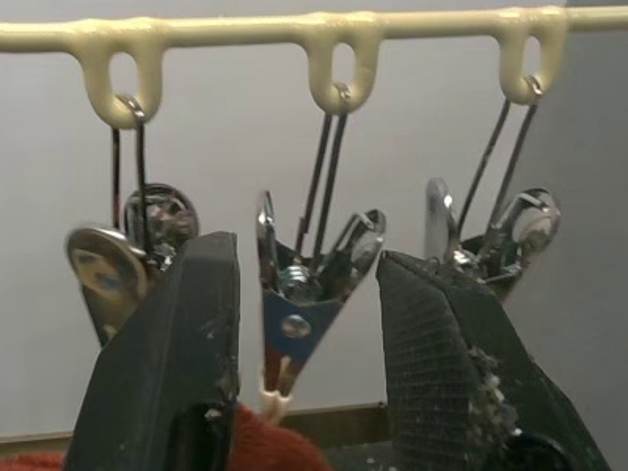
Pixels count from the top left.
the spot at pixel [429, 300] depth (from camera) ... 8.4 centimeters.
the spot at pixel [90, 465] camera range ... 5.9 centimeters.
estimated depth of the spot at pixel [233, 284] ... 8.0 centimeters.
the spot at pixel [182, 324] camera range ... 7.2 centimeters.
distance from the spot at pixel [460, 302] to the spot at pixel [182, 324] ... 3.5 centimeters.
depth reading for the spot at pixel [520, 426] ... 6.5 centimeters.
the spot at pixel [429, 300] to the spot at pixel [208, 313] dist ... 3.0 centimeters.
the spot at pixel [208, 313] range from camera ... 7.4 centimeters.
